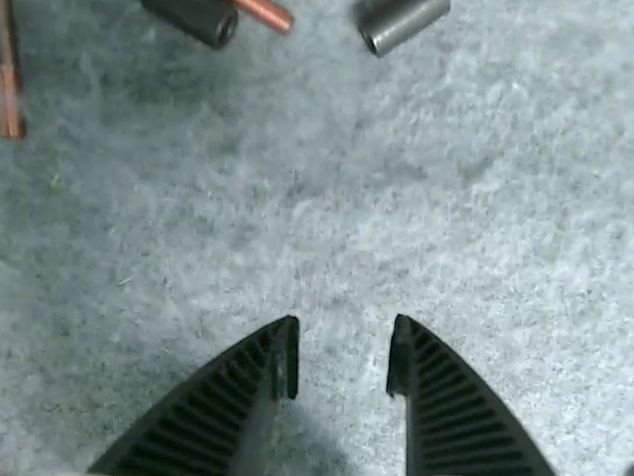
Can you estimate how far the spot at (470, 456) is from the grey sleeve @ (404, 13), in centimeters?
17 centimetres
how far is the spot at (487, 58) from the spot at (116, 52) in real life
Use centimeters.
15 centimetres
Which is nearer in depth, the spot at (470, 456) or the spot at (280, 249)?
the spot at (470, 456)
please estimate depth for the grey sleeve @ (404, 13)
Use centimeters.
20 centimetres
Give me the depth of the spot at (271, 208). Use centimeters.
22 centimetres
Estimate depth: the spot at (302, 230). Use centimeters.
22 centimetres
What's the camera's distance to the spot at (116, 52), in centimeters?
22 centimetres
For this image, determine the depth of the spot at (374, 389). Use centimeters.
23 centimetres
